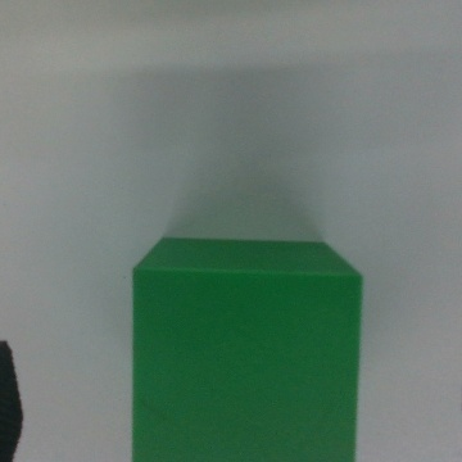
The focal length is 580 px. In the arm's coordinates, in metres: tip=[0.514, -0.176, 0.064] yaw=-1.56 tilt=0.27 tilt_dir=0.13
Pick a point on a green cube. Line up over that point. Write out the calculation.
Green cube: at (248, 303)
Going straight down, the gripper lands at: (240, 348)
Offset right in the image ≈ 0.002 m
Offset up in the image ≈ 0.011 m
Image right, in the arm's axes = (cos(yaw), sin(yaw)) = (cos(-1.56), sin(-1.56)) = (0.011, -1.000)
Image up, in the arm's axes = (-sin(yaw), cos(yaw)) = (1.000, 0.011)
Move = offset right × image right + offset up × image up = 0.002 × (0.011, -1.000) + 0.011 × (1.000, 0.011) = (0.011, -0.002) m
Target = tip + move = (0.514, -0.176) + (0.011, -0.002) = (0.525, -0.178) m
Length of the move = √(0.011² + (-0.002)²) = 0.011 m
Already lined up (within 0.02 m)? 0.011 < 0.02, so yes
